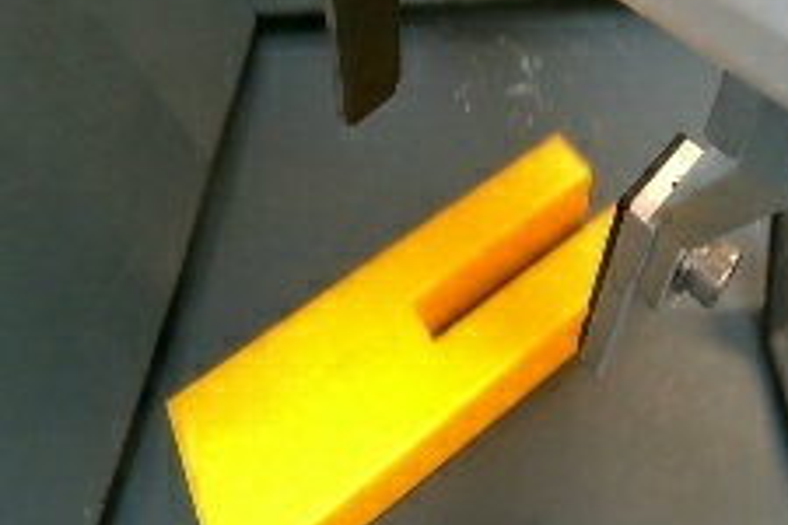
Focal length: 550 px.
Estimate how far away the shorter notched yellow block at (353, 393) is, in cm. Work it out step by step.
Physical size ≈ 14.9 cm
Endpoints: (200, 519), (588, 202)
Size in pixels = √((588 − 200)² + (519 − 202)²) = 501 px
Depth = focal length × physical size / size in pixels = 550 × 14.9 / 501 = 16.4 cm
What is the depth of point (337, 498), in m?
0.146
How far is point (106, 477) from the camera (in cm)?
16.5
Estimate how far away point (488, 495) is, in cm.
16.4
